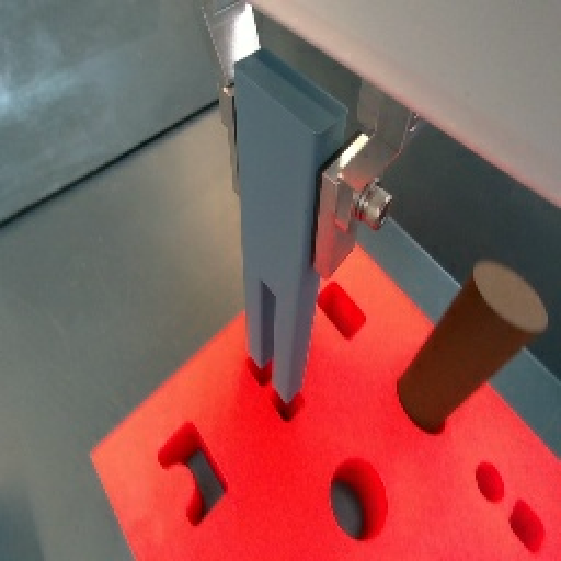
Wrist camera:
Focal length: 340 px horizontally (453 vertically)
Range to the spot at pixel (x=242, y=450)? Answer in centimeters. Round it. 22 centimeters
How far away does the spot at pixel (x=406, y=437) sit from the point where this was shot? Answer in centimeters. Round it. 23 centimeters
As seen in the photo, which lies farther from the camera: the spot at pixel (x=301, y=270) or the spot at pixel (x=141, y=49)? the spot at pixel (x=141, y=49)
